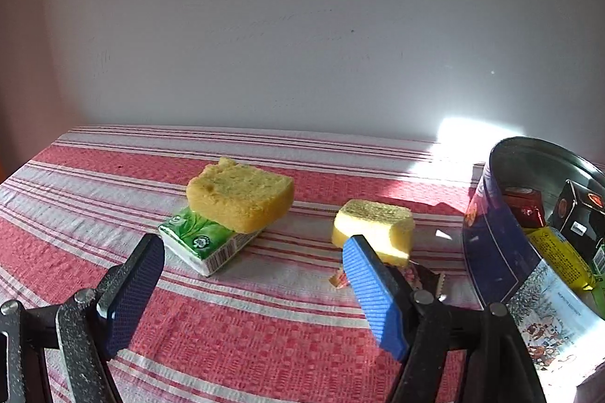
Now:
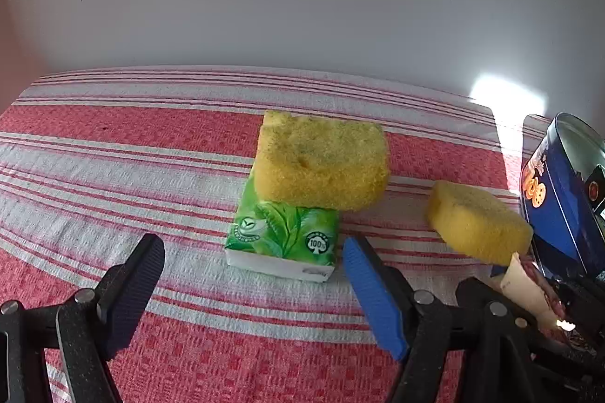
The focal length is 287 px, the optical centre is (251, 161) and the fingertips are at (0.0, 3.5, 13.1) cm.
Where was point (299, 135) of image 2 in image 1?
[225, 173]
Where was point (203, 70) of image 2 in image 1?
[198, 130]
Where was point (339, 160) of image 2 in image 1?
[234, 191]
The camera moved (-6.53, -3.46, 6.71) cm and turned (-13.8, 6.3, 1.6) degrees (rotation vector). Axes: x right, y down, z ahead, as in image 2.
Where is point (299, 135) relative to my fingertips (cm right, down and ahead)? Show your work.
In image 1: (225, 173)
Lens distortion: small
Without the rotation = (225, 173) rotated by (13.8, -6.3, -1.6) degrees = (191, 104)
Parallax in x = 191 - 299 = -108 px
Pixels from centre = 191 - 251 = -60 px
Depth = (focal length * move right - pixels from centre * move ahead) / parallax = (287 * (-6.53) - (-60) * 6.71) / (-108) = (-1874.11 - (-402.6)) / (-108) = -1471.51 / (-108) = 13.6 cm
Right of the camera = (x - centre x) * depth / focal length = (299 - 251) * 13.6 / 287 = 2.3 cm
Down from the camera = (y - centre y) * depth / focal length = (135 - 161) * 13.6 / 287 = -1.2 cm
From the fingertips = (right, down, depth) - fingertips = (2.3, -1.2, 13.6) - (0.0, 3.5, 13.1) = (2.3, -4.7, 0.5) cm
Would the fingertips close on that exact spot? no
